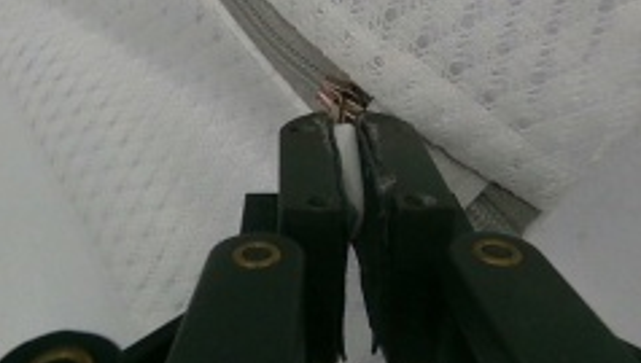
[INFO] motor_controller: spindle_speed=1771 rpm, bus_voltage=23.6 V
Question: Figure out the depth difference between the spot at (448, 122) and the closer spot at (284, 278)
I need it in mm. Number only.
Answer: 37

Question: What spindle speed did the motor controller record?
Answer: The recorded spindle speed was 1771 rpm.

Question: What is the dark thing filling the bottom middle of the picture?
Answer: It is a black two-fingered robotic gripper.

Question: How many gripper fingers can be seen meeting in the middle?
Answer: Two fingers

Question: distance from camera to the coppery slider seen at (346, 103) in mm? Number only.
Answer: 112

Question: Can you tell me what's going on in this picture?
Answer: A black gripper is closed near a coppery zipper slider on a grey zip that runs across white textured mesh fabric.

